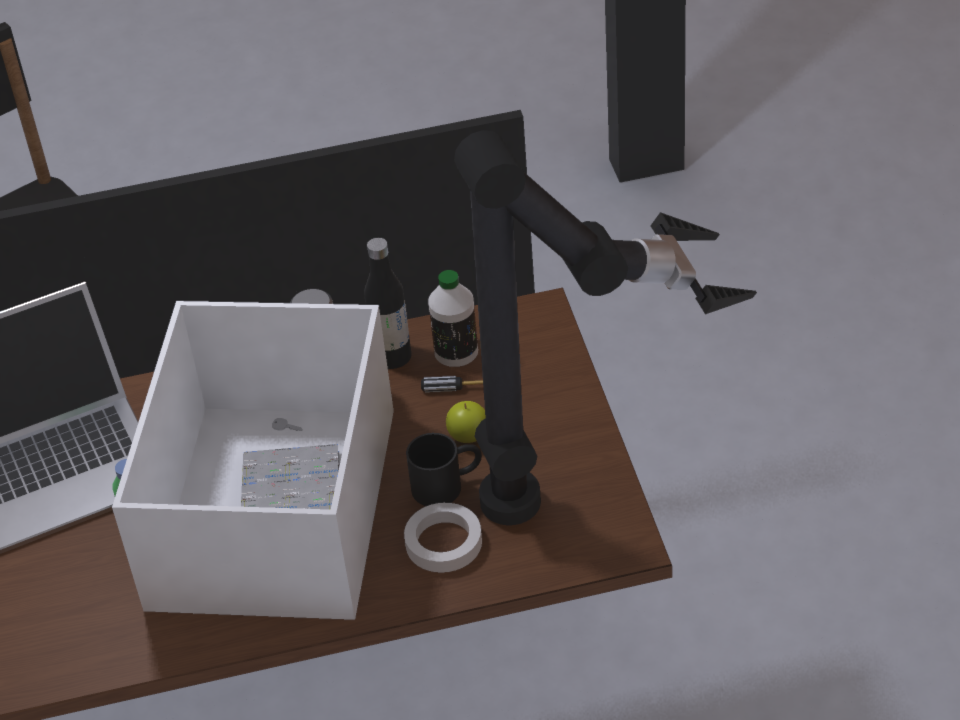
The direct distance between the bottle at pixel (x=388, y=304) and the mug at pixel (x=437, y=468) works out to 30 centimetres.
Measured in 3D, the distance from the surface at (x=855, y=512) to the screwdriver at pixel (x=445, y=384) is 130 centimetres.
The straight-line distance between the surface at (x=847, y=56) and the surface at (x=886, y=463) is 143 centimetres.
The surface at (x=493, y=447) appears at a camera distance of 269 centimetres.
The camera's distance to the bottle at pixel (x=388, y=304) comes out to 293 centimetres.
Of the mug at pixel (x=437, y=468) and the surface at (x=855, y=512), the one nearer the lens is the mug at pixel (x=437, y=468).
From the camera, the surface at (x=886, y=463) is more distant than the surface at (x=444, y=377) by 106 centimetres.
